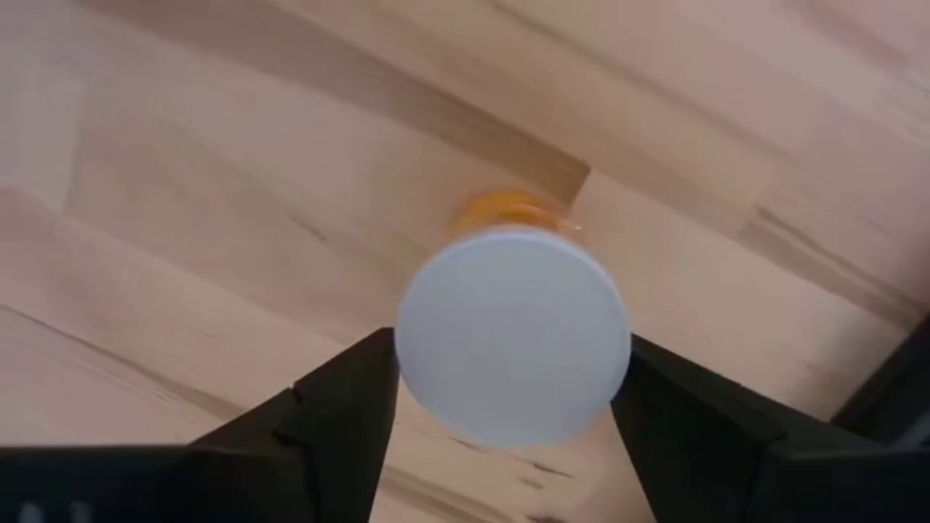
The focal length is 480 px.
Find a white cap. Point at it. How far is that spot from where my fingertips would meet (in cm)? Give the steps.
Where the fingertips would meet: at (507, 345), depth ≈ 10.9 cm
White cap: at (512, 336), depth ≈ 8.9 cm
Forward = object depth - fingertip depth = 8.9 - 10.9 = -2.0 cm
Right of the fingertips ≈ -0.1 cm
Down from the fingertips ≈ -0.5 cm
Distance = √(forward² + right² + down²) = √((-2.0)² + (-0.1)² + (-0.5)²) = 2.1 cm
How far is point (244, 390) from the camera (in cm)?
17.9
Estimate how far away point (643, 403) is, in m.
0.09
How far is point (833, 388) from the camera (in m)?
0.16
